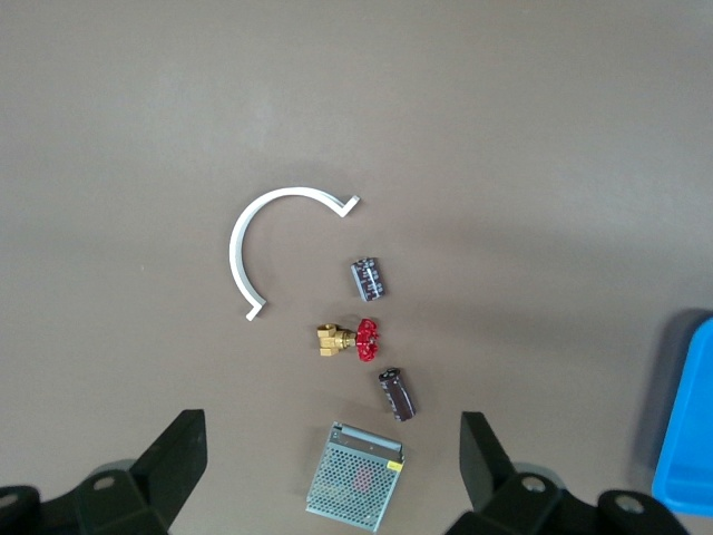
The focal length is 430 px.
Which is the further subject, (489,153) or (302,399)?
(302,399)

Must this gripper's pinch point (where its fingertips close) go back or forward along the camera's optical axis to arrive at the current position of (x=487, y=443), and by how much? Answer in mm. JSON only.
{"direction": "back", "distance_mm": 38}

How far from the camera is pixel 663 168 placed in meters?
0.494

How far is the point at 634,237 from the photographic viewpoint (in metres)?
0.511

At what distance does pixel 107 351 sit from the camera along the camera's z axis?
1.891ft

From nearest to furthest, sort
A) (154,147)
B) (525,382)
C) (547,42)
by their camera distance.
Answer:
(547,42), (154,147), (525,382)

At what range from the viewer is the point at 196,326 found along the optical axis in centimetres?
56.3

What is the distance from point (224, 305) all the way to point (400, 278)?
0.228 meters

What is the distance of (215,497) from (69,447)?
0.219 meters

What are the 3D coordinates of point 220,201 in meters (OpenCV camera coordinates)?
(-0.171, -0.087, 0.528)

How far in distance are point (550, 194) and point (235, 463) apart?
0.545m

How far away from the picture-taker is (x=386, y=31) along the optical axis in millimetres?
481

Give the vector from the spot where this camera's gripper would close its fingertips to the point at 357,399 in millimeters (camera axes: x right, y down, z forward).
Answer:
(6, 107, 409)

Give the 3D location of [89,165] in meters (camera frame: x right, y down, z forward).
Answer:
(-0.333, -0.131, 0.527)

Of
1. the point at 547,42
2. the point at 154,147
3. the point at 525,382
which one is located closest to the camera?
the point at 547,42

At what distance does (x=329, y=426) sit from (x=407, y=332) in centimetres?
16.9

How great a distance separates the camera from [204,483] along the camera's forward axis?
611 millimetres

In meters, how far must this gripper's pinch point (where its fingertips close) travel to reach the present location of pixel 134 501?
0.080

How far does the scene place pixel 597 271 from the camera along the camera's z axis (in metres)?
0.521

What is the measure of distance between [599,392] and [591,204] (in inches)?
9.54

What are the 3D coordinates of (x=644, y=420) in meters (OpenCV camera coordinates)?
(0.369, 0.193, 0.556)

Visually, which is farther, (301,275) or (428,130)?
(301,275)

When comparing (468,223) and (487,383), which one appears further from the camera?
(487,383)

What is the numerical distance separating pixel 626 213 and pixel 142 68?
0.595m

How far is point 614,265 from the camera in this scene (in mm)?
518

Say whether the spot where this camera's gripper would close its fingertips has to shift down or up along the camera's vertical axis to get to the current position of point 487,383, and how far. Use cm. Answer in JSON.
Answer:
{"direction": "down", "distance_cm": 8.2}

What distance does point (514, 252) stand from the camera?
1.712 feet
